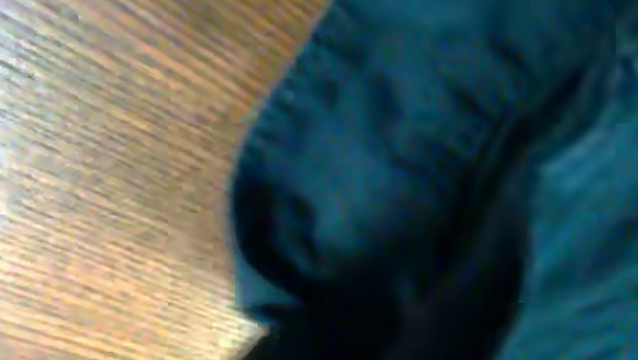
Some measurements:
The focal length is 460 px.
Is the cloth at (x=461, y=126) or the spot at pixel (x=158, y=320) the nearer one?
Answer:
The cloth at (x=461, y=126)
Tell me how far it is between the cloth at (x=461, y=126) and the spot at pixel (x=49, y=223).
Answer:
8.2 cm
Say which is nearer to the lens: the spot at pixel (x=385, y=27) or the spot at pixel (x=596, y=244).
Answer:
The spot at pixel (x=385, y=27)
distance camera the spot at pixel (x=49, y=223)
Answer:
9.2 cm
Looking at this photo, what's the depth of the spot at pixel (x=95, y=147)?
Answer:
8.6 cm
